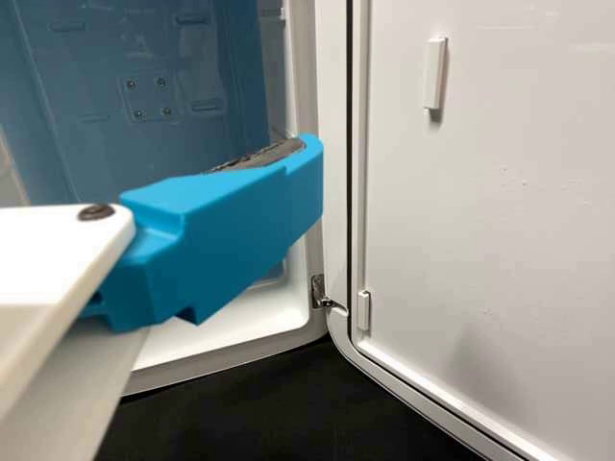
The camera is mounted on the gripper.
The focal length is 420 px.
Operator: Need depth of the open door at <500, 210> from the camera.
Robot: about 217 mm
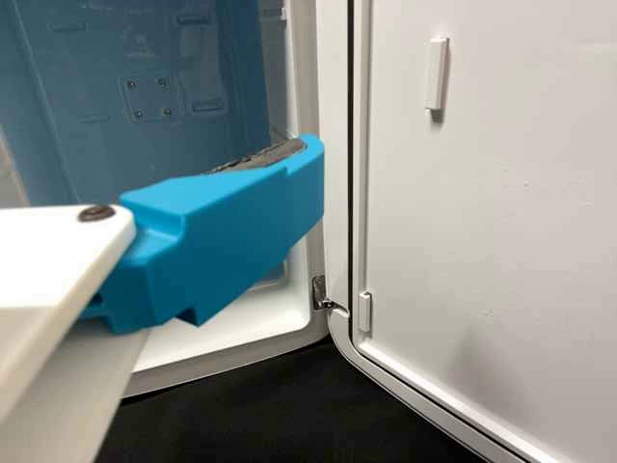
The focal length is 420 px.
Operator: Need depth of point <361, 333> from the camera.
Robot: about 335 mm
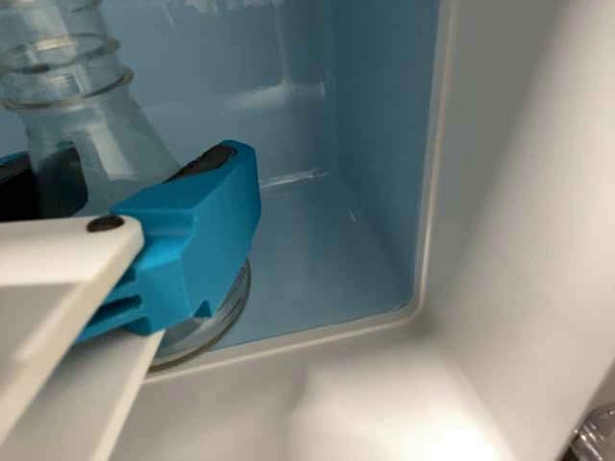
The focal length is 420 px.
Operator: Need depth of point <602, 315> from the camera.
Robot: about 86 mm
